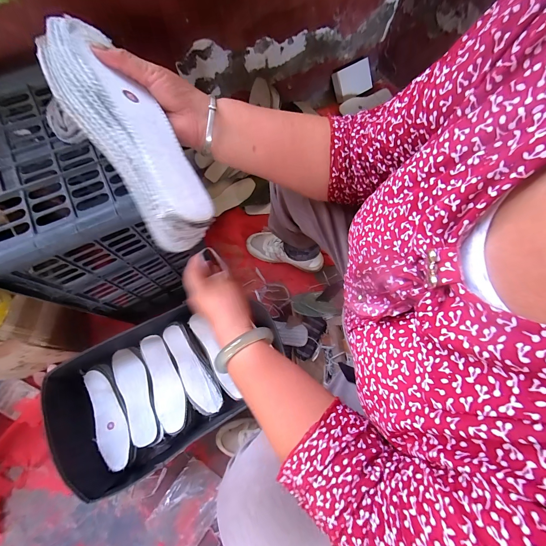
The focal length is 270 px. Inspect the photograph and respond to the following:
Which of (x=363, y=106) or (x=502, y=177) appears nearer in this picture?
(x=502, y=177)

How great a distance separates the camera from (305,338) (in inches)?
28.58

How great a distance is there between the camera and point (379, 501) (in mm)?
214

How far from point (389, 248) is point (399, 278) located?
0.049m

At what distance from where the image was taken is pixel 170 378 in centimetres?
63.8

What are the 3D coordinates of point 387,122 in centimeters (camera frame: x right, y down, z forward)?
(11.8, -15.5, 27.6)

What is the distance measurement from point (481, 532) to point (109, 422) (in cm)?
70.0

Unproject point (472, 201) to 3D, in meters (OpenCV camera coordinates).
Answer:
(0.136, -0.049, 0.182)

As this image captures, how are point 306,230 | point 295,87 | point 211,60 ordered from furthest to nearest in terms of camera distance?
point 295,87, point 211,60, point 306,230

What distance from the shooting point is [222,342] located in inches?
11.48

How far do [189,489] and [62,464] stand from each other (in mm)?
291

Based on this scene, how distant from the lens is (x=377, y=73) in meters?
1.118

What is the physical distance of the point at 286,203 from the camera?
1.518 feet

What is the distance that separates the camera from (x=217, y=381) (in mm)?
634

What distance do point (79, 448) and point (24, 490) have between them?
10.65 inches

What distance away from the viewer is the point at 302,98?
1020 millimetres

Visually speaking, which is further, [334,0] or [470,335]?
[334,0]

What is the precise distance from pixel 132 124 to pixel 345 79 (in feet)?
3.469

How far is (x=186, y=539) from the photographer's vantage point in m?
0.622

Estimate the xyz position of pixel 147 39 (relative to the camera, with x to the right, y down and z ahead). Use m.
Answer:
(-0.284, -0.527, 0.605)

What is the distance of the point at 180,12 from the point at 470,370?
828 millimetres

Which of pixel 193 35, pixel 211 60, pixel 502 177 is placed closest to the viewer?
pixel 502 177
